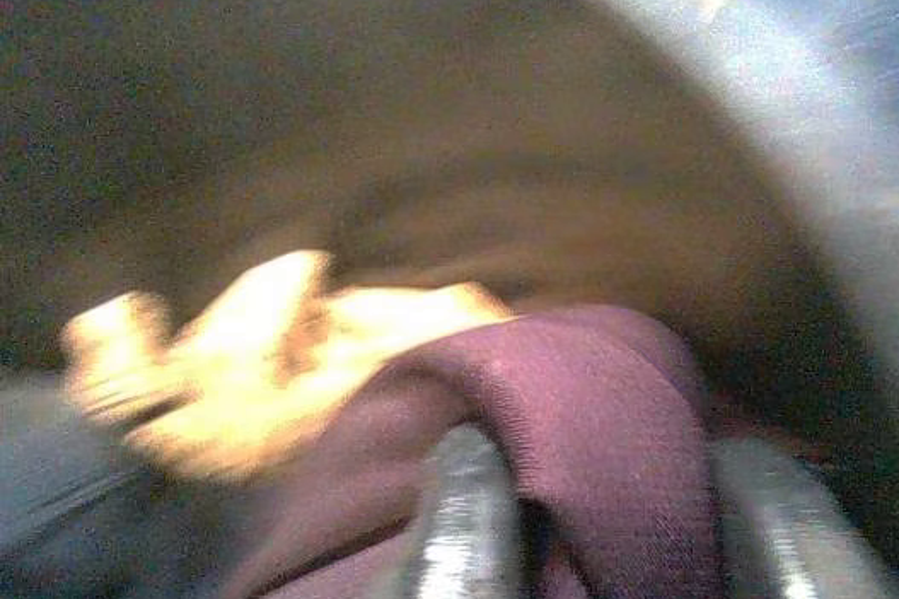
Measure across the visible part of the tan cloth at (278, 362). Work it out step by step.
Actual span ≈ 13.3 cm
Edges: (87, 411), (503, 305)
Span in pixels = √((503 - 87)² + (411 - 305)²) = 429 px
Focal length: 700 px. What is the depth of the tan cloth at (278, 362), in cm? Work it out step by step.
Depth = focal length · actual span / span in pixels = 700 · 13.3 / 429 = 21.7 cm
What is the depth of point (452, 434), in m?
0.091
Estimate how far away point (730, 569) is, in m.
0.077
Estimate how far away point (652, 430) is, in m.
0.086
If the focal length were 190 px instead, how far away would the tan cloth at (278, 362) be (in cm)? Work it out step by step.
Depth = focal length · actual span / span in pixels = 190 · 13.3 / 429 = 5.9 cm
